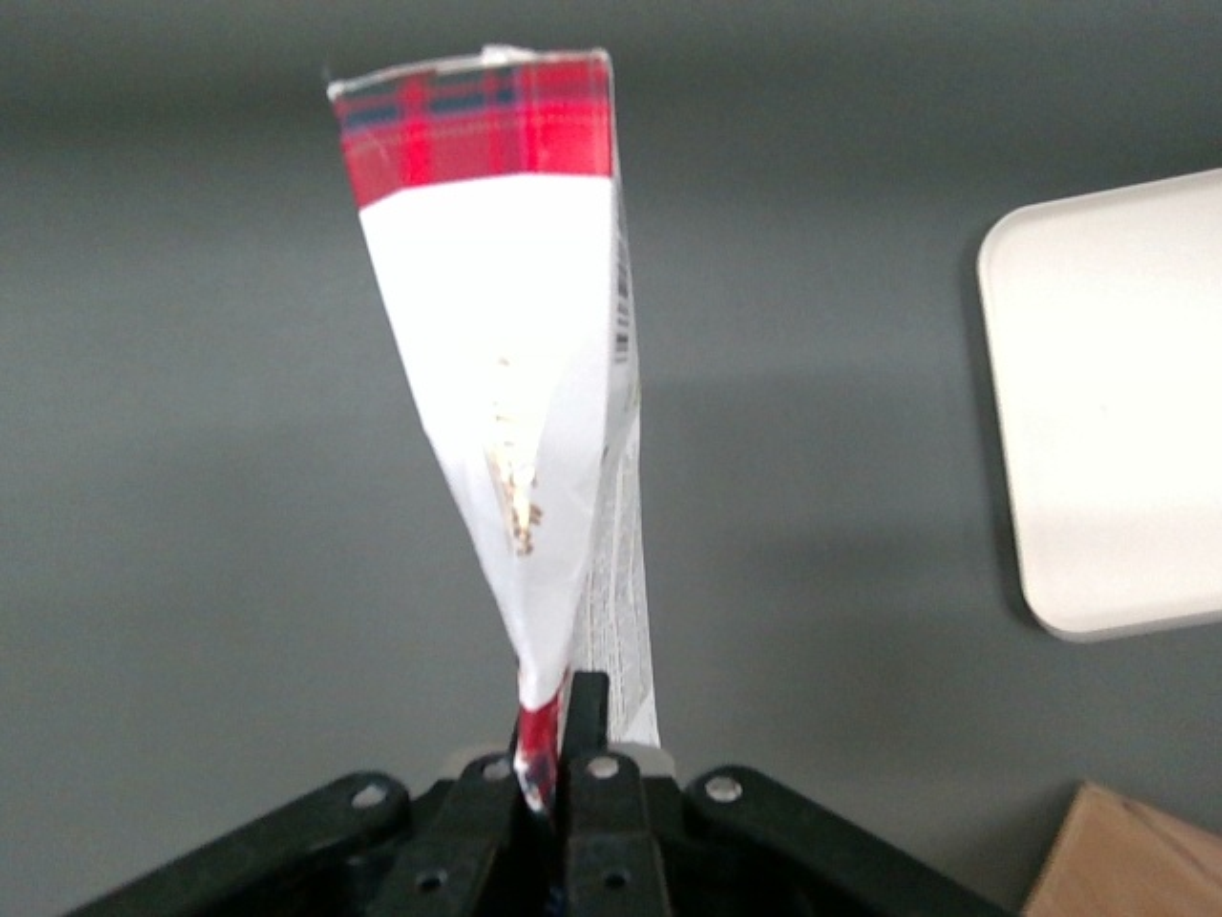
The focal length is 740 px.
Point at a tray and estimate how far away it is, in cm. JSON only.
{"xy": [1125, 381], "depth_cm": 45.6}
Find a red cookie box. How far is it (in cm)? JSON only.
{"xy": [506, 342], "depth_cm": 11.6}
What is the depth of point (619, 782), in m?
0.113
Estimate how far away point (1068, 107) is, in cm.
44.5
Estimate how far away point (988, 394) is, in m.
0.462
